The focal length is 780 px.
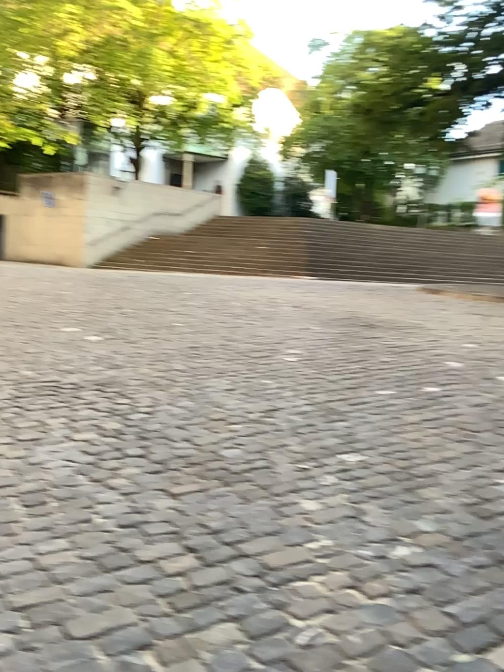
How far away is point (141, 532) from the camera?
3.33 m

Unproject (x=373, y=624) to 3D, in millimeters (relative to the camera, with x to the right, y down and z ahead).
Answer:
(420, 994, 2726)

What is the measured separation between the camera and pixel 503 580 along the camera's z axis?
3.09 meters

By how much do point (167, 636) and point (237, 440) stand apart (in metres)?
2.13

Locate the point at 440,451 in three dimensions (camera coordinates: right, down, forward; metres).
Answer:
(1.10, 0.68, 4.59)

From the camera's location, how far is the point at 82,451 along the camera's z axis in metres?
4.31

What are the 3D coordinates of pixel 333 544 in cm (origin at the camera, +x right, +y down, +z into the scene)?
(34, 88, 334)

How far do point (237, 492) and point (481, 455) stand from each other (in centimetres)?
156

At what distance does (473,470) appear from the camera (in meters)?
4.30

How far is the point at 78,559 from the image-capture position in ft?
10.0

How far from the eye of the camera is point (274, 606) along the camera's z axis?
2.80m

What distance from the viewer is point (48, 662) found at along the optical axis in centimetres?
237

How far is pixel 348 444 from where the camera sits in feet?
15.3

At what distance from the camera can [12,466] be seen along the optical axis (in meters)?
4.01
